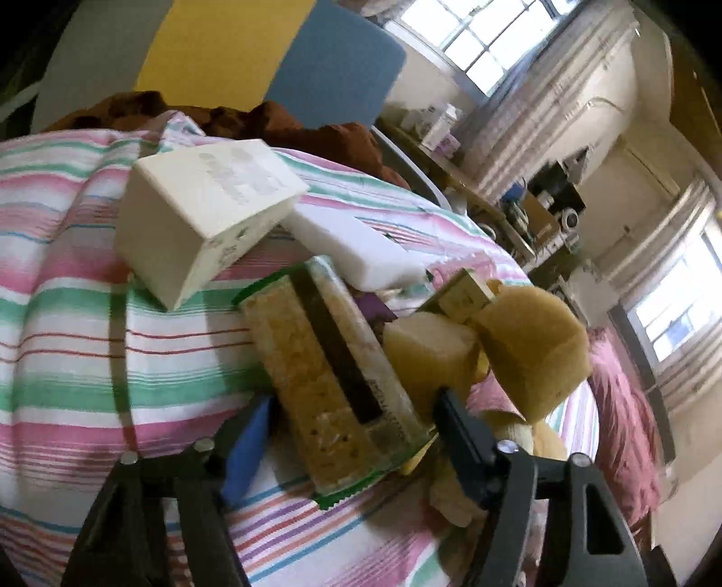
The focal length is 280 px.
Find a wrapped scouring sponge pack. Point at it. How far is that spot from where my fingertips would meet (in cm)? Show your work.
Where the fingertips would meet: pixel (354, 387), depth ~ 13.1 cm
Wrapped scouring sponge pack: pixel (325, 370), depth ~ 10.8 cm
Forward = object depth - fingertip depth = 10.8 - 13.1 = -2.3 cm
Right of the fingertips ~ -1.2 cm
Down from the fingertips ~ -1.3 cm
Distance = sqrt(forward**2 + right**2 + down**2) = sqrt((-2.3)**2 + (-1.2)**2 + (-1.3)**2) = 2.9 cm
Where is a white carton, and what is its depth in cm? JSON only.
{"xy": [203, 212], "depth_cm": 8.6}
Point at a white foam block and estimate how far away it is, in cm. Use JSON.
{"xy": [357, 244], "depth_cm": 14.4}
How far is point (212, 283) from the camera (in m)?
0.134
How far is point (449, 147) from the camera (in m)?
1.129
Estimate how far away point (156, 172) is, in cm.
7.5
